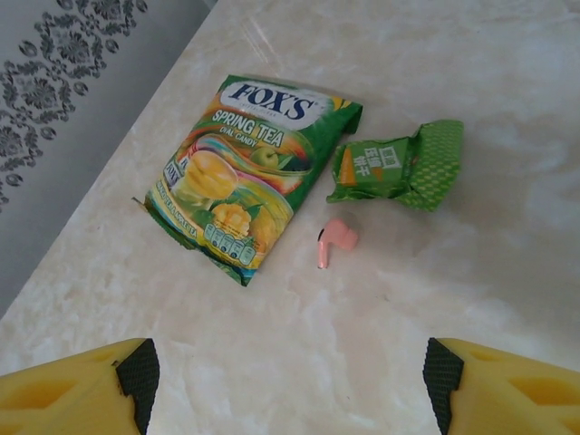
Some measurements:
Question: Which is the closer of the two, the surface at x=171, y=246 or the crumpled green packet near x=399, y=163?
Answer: The crumpled green packet near x=399, y=163

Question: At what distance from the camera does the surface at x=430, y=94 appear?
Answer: 23.9 cm

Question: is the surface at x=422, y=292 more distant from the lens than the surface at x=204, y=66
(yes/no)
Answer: No

